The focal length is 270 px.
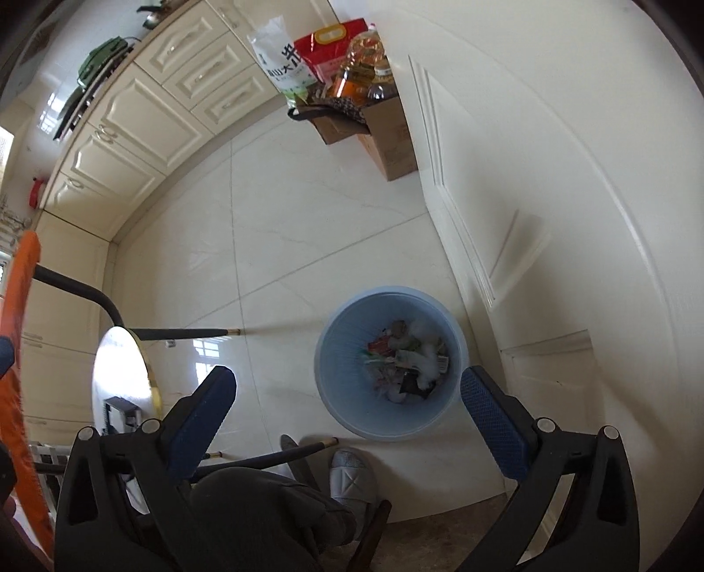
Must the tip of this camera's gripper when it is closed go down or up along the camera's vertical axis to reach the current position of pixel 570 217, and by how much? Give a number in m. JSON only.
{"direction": "up", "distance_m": 0.081}

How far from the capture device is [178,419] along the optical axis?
0.068 metres

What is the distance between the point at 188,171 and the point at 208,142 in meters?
0.238

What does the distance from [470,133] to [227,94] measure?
1.293 metres

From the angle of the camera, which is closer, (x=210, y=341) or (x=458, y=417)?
(x=458, y=417)

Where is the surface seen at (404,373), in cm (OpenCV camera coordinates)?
(13.6, 19.7, 60.4)

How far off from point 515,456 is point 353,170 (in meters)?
0.935

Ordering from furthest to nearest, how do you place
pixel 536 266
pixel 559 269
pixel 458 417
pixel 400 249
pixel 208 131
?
pixel 208 131 → pixel 400 249 → pixel 458 417 → pixel 536 266 → pixel 559 269

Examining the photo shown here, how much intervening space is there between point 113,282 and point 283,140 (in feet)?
5.112

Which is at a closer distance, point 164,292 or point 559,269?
point 559,269

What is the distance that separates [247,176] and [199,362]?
80.6 centimetres

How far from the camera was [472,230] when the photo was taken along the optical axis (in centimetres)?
37.1

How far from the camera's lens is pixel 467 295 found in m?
0.587

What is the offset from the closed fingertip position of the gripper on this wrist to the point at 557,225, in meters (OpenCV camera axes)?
(0.142, -0.080, 0.010)

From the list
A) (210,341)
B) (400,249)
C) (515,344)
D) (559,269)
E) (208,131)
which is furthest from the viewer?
(208,131)

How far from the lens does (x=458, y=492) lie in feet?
1.699

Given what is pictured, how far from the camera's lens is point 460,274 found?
0.577 meters

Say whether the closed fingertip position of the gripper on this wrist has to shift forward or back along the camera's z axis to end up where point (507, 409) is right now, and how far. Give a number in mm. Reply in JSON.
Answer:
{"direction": "back", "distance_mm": 56}

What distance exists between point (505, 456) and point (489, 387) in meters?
0.028

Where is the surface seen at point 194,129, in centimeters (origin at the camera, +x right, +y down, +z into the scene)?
(-79.4, -83.9, 107.3)

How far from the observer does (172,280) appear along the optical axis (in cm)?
109.7

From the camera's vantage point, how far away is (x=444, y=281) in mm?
682

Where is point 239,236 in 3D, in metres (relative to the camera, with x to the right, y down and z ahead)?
(-0.412, -0.204, 0.984)

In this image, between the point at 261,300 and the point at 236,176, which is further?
the point at 236,176

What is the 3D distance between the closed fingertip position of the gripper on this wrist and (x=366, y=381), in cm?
49.0

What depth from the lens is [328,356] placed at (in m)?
0.476

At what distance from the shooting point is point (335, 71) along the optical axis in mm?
692
